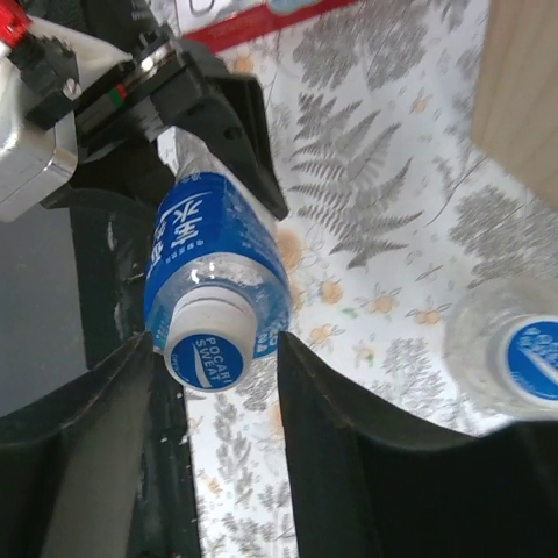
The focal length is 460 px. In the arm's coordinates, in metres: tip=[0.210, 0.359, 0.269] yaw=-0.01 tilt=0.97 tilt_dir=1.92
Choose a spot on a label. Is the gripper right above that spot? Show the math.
Label: at (207, 360)
Where the gripper would land: (214, 342)
Offset right in the picture ≈ -0.003 m
Offset up in the picture ≈ -0.006 m
Picture right, in the arm's axes = (cos(yaw), sin(yaw)) = (cos(-0.01), sin(-0.01)) = (1.000, -0.010)
Picture up, in the arm's axes = (-sin(yaw), cos(yaw)) = (0.010, 1.000)
Move = offset right * picture right + offset up * picture up = -0.003 * (1.000, -0.010) + (-0.006) * (0.010, 1.000) = (-0.003, -0.006) m
New position = tip + move = (0.210, 0.359) + (-0.003, -0.006) = (0.207, 0.353) m
Distance to move = sqrt((-0.003)^2 + (-0.006)^2) = 0.007 m
Lined up (within 0.02 m)? 0.007 < 0.02, so yes
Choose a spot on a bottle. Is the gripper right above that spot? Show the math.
Bottle: at (216, 301)
Where the gripper would land: (214, 342)
Offset right in the picture ≈ -0.002 m
Offset up in the picture ≈ 0.013 m
Picture right, in the arm's axes = (cos(yaw), sin(yaw)) = (cos(-0.01), sin(-0.01)) = (1.000, -0.010)
Picture up, in the arm's axes = (-sin(yaw), cos(yaw)) = (0.010, 1.000)
Move = offset right * picture right + offset up * picture up = -0.002 * (1.000, -0.010) + 0.013 * (0.010, 1.000) = (-0.002, 0.013) m
New position = tip + move = (0.210, 0.359) + (-0.002, 0.013) = (0.208, 0.372) m
Distance to move = sqrt((-0.002)^2 + 0.013^2) = 0.013 m
Lined up (within 0.02 m)? 0.013 < 0.02, so yes
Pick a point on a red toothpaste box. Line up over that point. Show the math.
Red toothpaste box: at (222, 23)
Where the gripper would land: (214, 342)
Offset right in the picture ≈ -0.104 m
Offset up in the picture ≈ 0.244 m
Picture right, in the arm's axes = (cos(yaw), sin(yaw)) = (cos(-0.01), sin(-0.01)) = (1.000, -0.010)
Picture up, in the arm's axes = (-sin(yaw), cos(yaw)) = (0.010, 1.000)
Move = offset right * picture right + offset up * picture up = -0.104 * (1.000, -0.010) + 0.244 * (0.010, 1.000) = (-0.102, 0.245) m
New position = tip + move = (0.210, 0.359) + (-0.102, 0.245) = (0.108, 0.604) m
Distance to move = sqrt((-0.102)^2 + 0.245^2) = 0.265 m
Lined up to begin with (within 0.02 m)? 0.265 >= 0.02, so no
